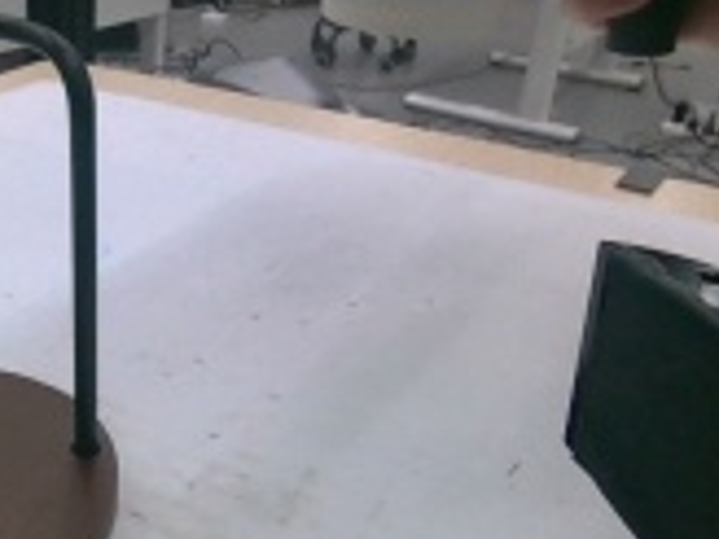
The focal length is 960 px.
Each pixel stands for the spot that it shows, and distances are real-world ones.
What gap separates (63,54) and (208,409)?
13.6 cm

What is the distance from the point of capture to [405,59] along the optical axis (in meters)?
3.452

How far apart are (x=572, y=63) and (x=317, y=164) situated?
9.928ft

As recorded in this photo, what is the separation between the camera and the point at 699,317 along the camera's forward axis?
94 millimetres

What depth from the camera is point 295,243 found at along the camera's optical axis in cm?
44.5

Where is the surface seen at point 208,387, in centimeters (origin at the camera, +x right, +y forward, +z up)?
(-5.3, 32.7, -4.1)

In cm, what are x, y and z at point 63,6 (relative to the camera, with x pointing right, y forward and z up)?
(-44.0, 137.5, 39.6)

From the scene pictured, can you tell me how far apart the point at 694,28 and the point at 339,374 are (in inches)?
7.10

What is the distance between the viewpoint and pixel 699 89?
3.295m

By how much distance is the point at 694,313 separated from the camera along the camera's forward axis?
95mm

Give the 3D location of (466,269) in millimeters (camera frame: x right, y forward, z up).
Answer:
(44, 442, 0)

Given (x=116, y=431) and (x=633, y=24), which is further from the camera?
(x=633, y=24)

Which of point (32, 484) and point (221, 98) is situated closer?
point (32, 484)

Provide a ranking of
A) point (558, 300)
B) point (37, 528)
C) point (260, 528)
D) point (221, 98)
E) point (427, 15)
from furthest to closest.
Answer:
point (221, 98) → point (558, 300) → point (427, 15) → point (260, 528) → point (37, 528)

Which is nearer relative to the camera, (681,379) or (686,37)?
(681,379)

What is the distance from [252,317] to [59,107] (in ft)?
0.952

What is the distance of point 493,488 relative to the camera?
30.2 centimetres

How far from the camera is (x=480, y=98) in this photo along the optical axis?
10.156 feet

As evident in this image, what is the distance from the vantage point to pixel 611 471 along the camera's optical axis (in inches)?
4.24

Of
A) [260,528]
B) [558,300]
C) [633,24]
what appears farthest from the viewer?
[558,300]

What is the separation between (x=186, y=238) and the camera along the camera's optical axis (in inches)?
17.17

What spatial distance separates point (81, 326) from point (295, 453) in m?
0.087

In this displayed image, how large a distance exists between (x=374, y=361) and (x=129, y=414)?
0.097 meters
